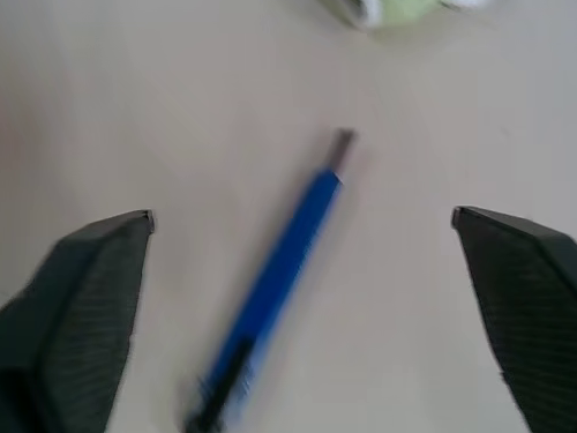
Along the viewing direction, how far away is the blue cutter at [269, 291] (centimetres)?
It's 17.4 cm away.
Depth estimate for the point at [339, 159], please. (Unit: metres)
Its depth is about 0.210 m.
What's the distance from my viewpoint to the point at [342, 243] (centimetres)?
19.5 cm or so.
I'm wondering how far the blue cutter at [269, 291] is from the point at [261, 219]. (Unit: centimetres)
My estimate is 3.3 cm.
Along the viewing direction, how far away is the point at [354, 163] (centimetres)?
21.6 cm.
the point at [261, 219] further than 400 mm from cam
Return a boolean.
False
